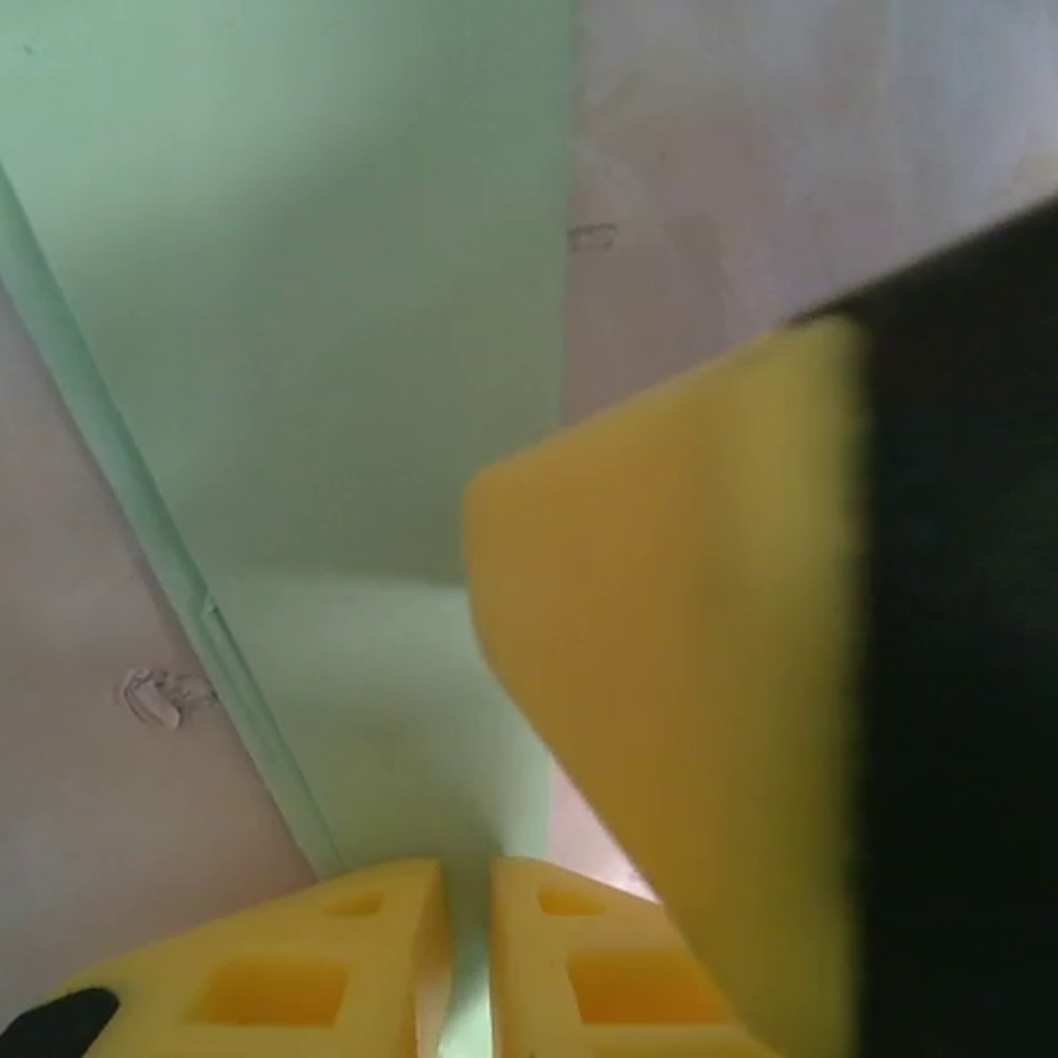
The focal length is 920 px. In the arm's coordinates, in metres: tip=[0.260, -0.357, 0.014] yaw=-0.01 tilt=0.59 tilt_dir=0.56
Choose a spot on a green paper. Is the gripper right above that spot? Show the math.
Green paper: at (270, 221)
Going straight down, the gripper lands at: (461, 897)
Offset right in the image ≈ -0.018 m
Offset up in the image ≈ 0.065 m
Image right, in the arm's axes = (cos(yaw), sin(yaw)) = (cos(-0.01), sin(-0.01)) = (1.000, -0.010)
Image up, in the arm's axes = (-sin(yaw), cos(yaw)) = (0.010, 1.000)
Move = offset right × image right + offset up × image up = -0.018 × (1.000, -0.010) + 0.065 × (0.010, 1.000) = (-0.017, 0.065) m
Goal = tip + move = (0.260, -0.357) + (-0.017, 0.065) = (0.243, -0.292) m
Distance to move = √((-0.017)² + 0.065²) = 0.067 m
Lined up (within 0.02 m)? 0.067 ≥ 0.02, so no
